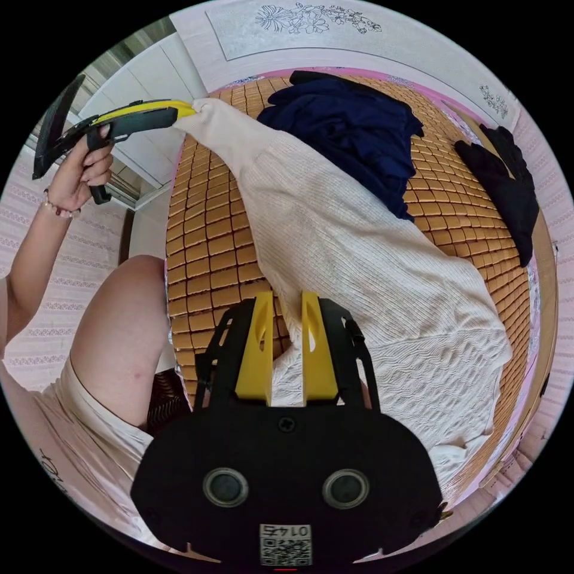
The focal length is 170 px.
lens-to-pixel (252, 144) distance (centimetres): 15
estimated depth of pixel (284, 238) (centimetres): 15
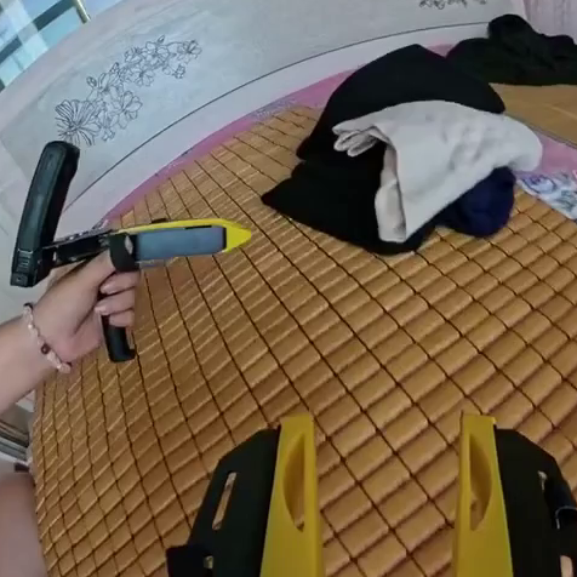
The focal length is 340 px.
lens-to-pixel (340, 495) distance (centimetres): 24
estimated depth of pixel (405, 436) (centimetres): 24
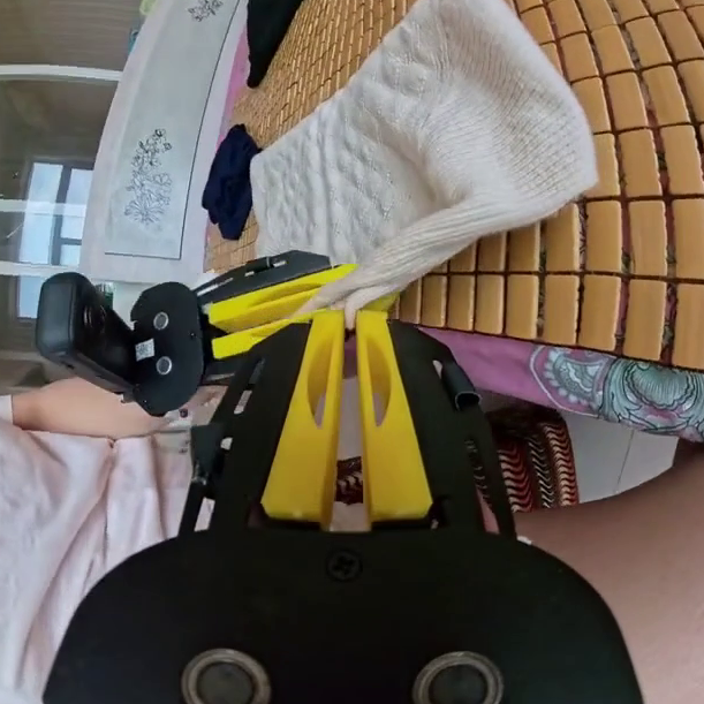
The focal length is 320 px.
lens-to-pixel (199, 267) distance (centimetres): 120
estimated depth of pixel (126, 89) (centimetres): 86
